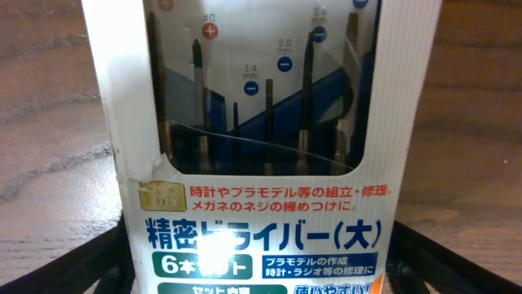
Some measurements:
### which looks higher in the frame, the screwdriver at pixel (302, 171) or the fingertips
the screwdriver at pixel (302, 171)

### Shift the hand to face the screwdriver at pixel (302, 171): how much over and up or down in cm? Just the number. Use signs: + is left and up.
(-1.1, 3.7)

